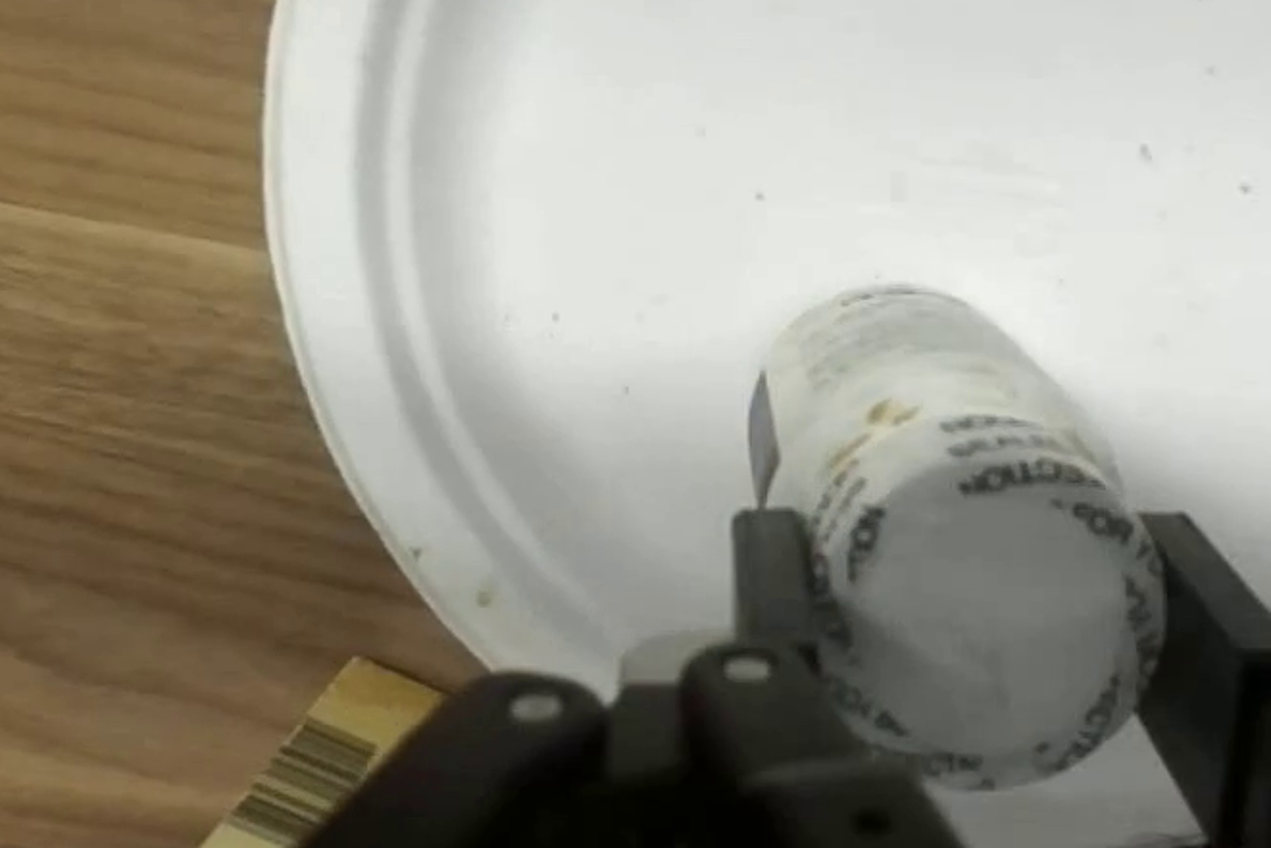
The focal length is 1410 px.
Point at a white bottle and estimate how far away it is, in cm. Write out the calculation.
Location: (983, 552)
Edges: (821, 580), (1116, 473)
Size in pixels = √((1116 - 821)² + (580 - 473)²) = 314 px
Real size ≈ 3.3 cm
Distance from the camera = focal length · real size / size in pixels = 1410 · 3.3 / 314 = 14.8 cm
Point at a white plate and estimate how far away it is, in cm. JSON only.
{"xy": [1221, 33], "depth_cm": 21.4}
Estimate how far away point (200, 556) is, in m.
0.26
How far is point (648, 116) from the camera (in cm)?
22.6
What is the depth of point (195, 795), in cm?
26.9
